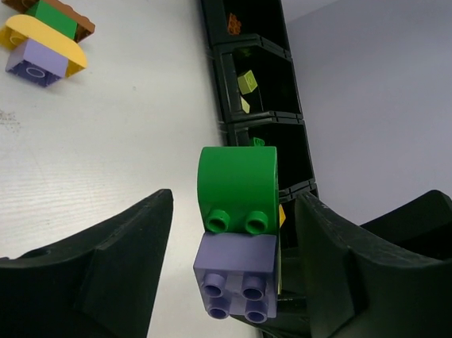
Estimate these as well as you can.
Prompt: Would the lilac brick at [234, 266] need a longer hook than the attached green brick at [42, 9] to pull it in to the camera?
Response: no

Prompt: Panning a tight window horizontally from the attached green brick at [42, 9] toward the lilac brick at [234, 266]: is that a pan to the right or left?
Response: right

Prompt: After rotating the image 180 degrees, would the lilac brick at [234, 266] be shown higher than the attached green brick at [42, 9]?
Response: yes

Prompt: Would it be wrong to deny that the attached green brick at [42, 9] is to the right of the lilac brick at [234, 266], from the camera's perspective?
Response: no

